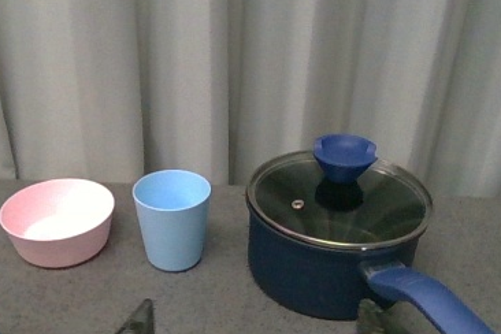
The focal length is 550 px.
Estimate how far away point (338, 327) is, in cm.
48.7
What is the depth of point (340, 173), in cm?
48.4
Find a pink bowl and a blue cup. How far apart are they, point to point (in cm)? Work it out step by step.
Pink bowl: at (55, 222), depth ≈ 62.5 cm
Blue cup: at (170, 197), depth ≈ 58.2 cm
Gap in the image plane ≈ 13.7 cm
Depth gap = 62.5 - 58.2 = 4.3 cm
Straight-line distance = sqrt(gap in the image plane^2 + depth gap^2) = sqrt(13.7^2 + 4.3^2) = 14.4 cm
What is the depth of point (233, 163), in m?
0.756
